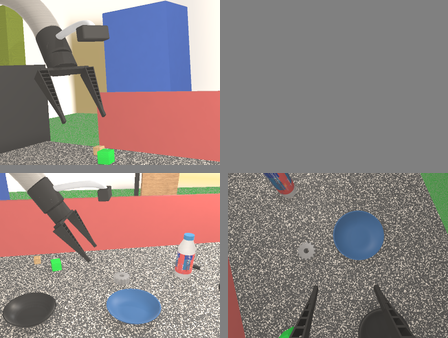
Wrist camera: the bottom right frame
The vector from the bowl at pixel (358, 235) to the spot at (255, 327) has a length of 14.8 in.
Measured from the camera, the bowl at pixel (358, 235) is 10.5 in away.
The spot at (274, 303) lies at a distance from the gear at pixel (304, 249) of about 6.6 in.
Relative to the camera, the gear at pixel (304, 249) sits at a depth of 10.0 in.
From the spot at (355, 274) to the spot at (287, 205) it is 11.2 in.
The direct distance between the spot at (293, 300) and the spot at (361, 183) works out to 15.6 in.
